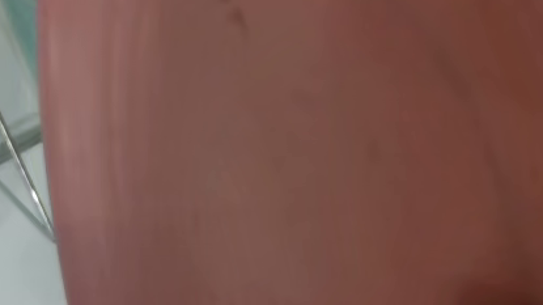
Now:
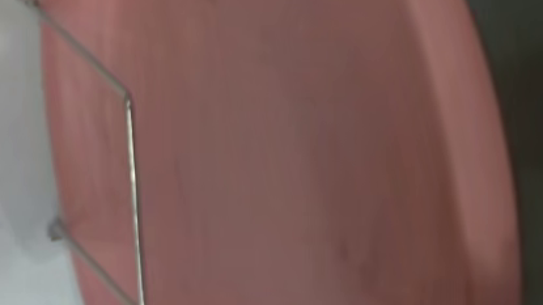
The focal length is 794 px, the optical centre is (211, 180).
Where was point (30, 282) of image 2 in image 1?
out of view
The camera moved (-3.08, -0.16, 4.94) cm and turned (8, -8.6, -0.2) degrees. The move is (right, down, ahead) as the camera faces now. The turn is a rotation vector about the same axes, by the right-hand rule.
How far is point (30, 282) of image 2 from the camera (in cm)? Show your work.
Same point in image 1: out of view, so can't triangulate
Estimated depth ≈ 30.4 cm
